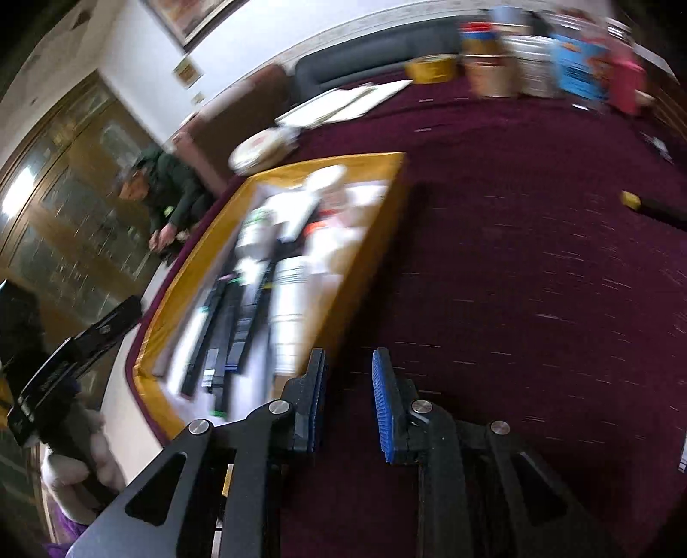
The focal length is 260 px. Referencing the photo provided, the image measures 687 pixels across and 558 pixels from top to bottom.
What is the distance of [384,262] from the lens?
21.2cm

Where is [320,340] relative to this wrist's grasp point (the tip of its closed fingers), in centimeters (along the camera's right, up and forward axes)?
(-1.6, 0.7, 2.9)

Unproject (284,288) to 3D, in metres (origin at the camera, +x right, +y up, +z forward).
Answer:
(-0.046, 0.002, 0.199)

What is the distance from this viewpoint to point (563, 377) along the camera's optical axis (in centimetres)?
11.2

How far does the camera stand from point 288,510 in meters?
0.134

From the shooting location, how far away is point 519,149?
21.4cm

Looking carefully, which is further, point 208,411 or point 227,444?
point 208,411

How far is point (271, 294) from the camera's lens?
9.24 inches

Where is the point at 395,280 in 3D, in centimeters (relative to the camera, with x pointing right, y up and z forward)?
(3.8, 0.8, 19.9)

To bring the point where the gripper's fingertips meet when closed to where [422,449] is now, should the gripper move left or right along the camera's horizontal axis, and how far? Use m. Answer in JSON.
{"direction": "right", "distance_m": 0.020}

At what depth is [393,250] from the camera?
21.4 cm

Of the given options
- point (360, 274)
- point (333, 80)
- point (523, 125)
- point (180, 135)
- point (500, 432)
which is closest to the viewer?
point (500, 432)

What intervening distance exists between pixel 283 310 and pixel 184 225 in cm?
147.0

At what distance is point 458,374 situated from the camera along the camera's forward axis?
0.474 feet

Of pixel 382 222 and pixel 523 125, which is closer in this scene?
pixel 382 222

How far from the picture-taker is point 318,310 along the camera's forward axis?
158 mm

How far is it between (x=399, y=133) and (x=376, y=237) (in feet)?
0.732

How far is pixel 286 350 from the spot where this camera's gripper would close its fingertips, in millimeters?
64

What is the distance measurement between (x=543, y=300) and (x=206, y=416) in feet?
0.949

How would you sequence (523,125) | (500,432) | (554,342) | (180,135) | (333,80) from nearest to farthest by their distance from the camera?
1. (500,432)
2. (554,342)
3. (523,125)
4. (180,135)
5. (333,80)

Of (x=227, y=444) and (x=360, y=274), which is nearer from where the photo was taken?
(x=227, y=444)

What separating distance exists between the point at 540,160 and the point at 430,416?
0.913 feet

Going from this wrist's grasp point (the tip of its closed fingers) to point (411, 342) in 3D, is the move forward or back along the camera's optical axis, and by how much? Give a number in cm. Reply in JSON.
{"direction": "forward", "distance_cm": 3.9}

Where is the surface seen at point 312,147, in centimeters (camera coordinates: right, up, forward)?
(-5.6, 24.6, 40.1)

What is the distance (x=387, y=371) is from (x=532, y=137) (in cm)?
31.7

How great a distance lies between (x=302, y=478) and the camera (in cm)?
14.6

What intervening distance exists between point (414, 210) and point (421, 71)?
422 mm
